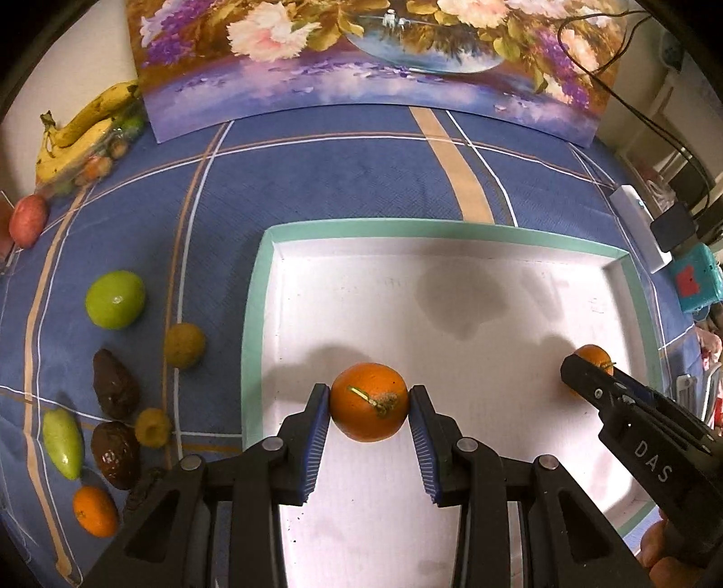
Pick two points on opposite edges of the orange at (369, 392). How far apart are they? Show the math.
True span ≈ 3.3 cm
Endpoints: (369, 362), (369, 441)
Span in pixels = 441 − 362 = 79 px
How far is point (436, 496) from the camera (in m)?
0.061
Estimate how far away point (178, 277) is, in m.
0.152
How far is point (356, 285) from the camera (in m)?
0.157
